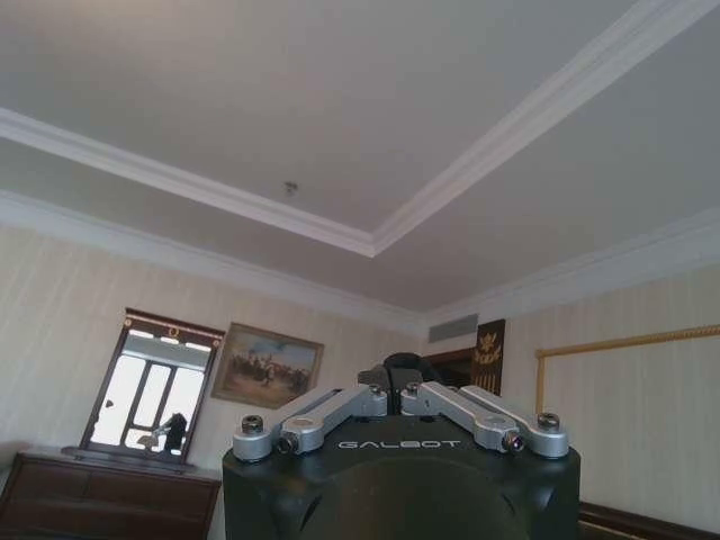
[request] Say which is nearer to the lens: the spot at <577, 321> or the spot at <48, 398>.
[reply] the spot at <577, 321>
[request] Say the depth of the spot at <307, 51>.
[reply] 1.65 m
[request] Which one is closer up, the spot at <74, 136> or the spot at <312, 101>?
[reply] the spot at <312, 101>
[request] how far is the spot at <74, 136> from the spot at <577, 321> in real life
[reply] 2.98 m
